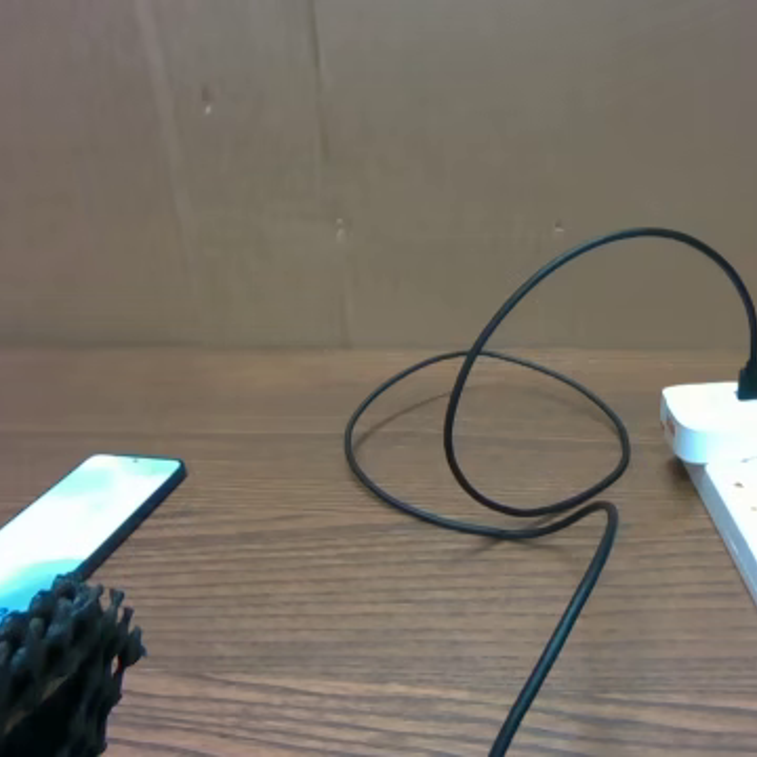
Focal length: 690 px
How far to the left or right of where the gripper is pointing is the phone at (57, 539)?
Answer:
Left 23.6cm
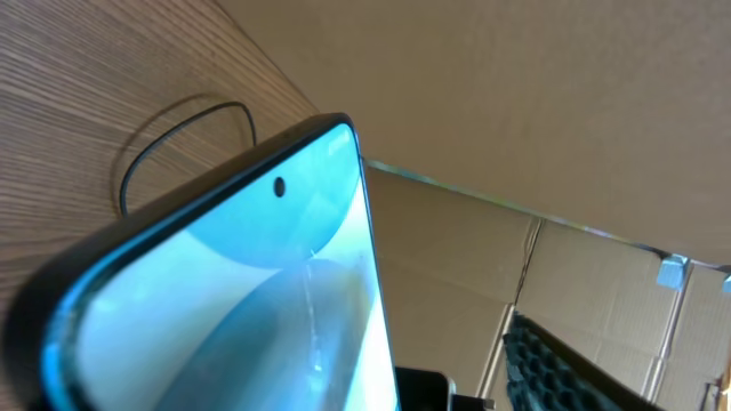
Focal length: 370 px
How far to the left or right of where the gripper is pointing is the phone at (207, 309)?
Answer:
Left 1.9cm
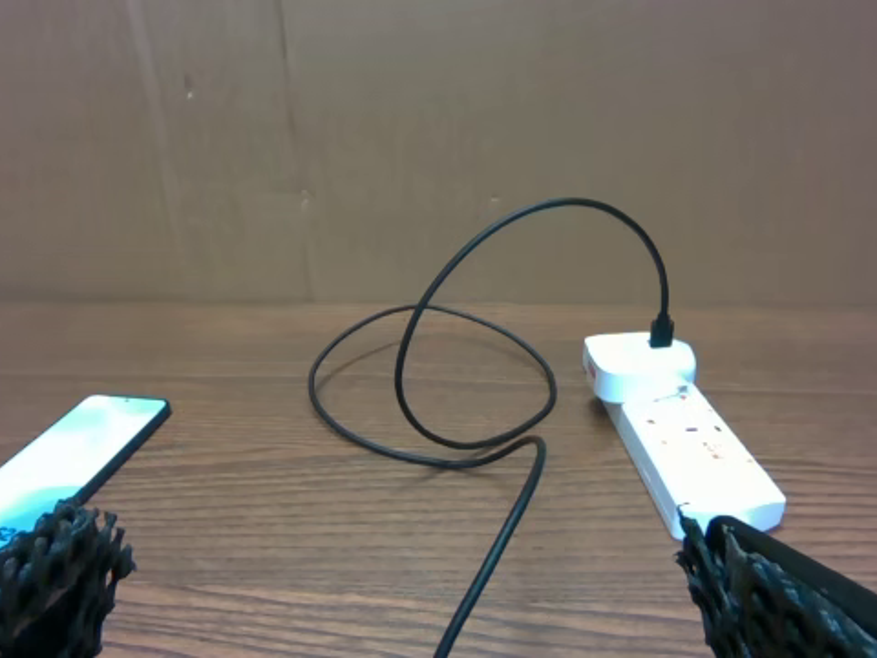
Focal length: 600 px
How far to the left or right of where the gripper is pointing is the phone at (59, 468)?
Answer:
Left 23.6cm
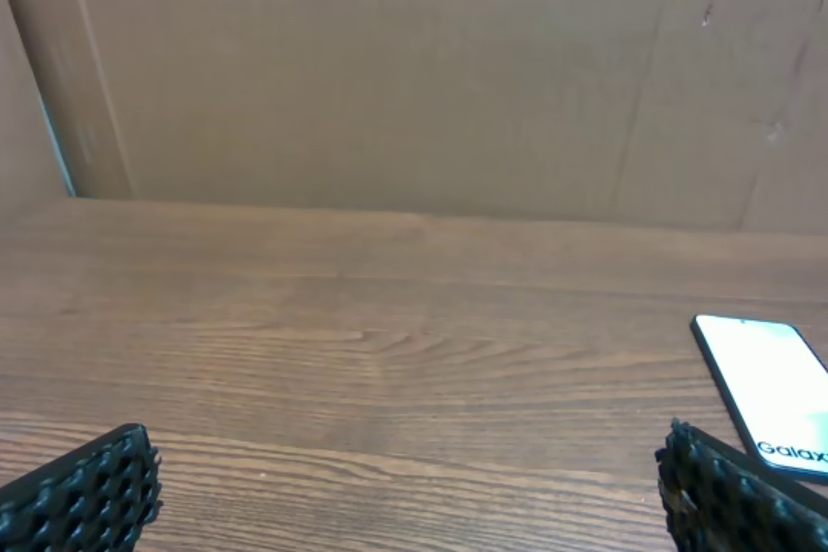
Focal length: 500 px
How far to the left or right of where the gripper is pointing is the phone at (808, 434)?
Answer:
Right 25.4cm
